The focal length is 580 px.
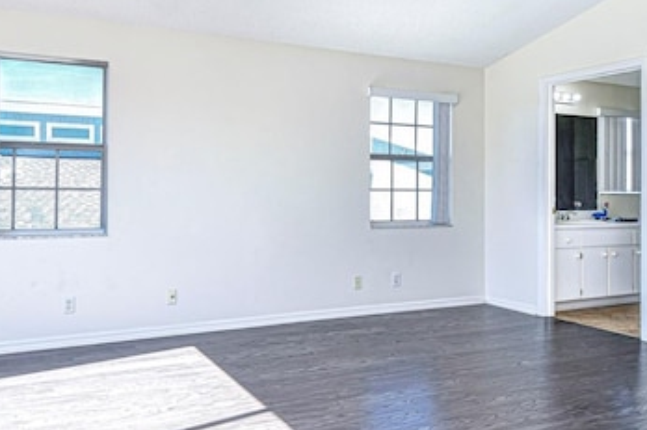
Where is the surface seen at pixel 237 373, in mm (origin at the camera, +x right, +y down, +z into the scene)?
(-522, 928, 3459)

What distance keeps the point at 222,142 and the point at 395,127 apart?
1.73 m

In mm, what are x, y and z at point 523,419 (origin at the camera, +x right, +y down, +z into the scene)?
(927, 961, 2951)

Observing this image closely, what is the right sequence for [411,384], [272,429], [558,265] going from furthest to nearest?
[558,265] > [411,384] > [272,429]

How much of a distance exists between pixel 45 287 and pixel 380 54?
327cm

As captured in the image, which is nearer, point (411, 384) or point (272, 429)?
point (272, 429)

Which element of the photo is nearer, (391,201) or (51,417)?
(51,417)

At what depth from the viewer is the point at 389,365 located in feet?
12.3

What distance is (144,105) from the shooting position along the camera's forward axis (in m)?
4.06

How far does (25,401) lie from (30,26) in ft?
7.80

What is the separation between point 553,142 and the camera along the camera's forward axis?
517 cm

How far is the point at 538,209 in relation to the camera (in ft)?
17.3

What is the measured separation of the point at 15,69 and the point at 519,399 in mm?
3663

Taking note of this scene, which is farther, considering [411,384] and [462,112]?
[462,112]

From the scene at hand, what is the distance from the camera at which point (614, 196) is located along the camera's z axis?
248 inches

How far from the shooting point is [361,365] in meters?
3.71

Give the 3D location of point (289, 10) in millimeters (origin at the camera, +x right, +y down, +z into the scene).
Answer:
(-256, -1470, 4110)

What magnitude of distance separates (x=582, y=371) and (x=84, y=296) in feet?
10.6

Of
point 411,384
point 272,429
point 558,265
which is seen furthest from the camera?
point 558,265

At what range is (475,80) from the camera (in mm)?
5653

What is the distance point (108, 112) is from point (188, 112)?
1.94ft

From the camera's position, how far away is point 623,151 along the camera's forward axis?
20.5 feet

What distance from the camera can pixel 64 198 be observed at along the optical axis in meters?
3.92
